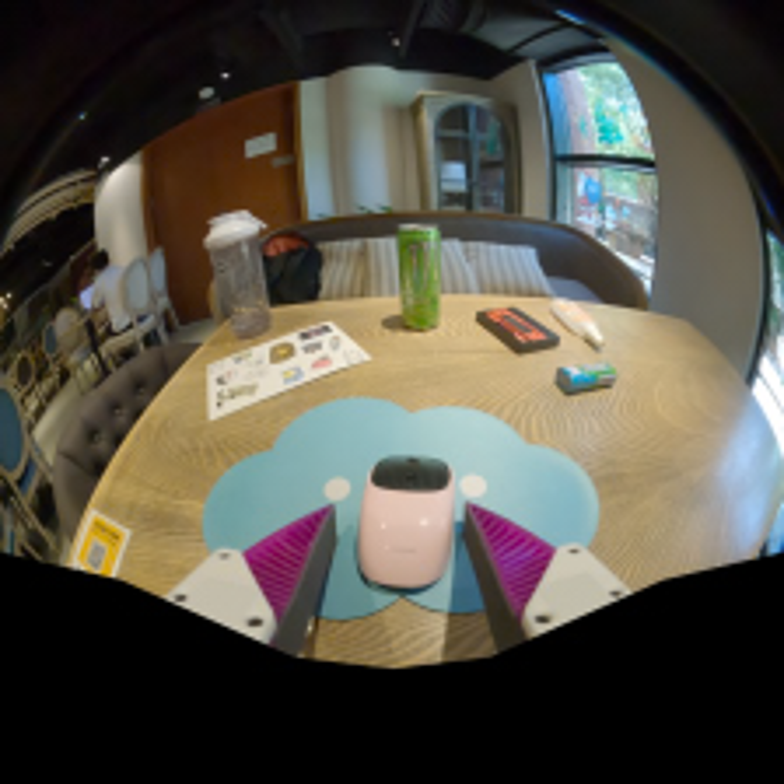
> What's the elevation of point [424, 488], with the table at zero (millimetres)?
~42 mm.
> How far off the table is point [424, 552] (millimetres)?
~33 mm.
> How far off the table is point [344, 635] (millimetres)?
~0 mm.
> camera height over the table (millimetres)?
~198 mm.
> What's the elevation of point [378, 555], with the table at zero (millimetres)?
~32 mm.
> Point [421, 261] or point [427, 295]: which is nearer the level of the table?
Point [427, 295].
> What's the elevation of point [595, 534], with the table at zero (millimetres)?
~0 mm.
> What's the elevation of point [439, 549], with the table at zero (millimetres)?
~31 mm.
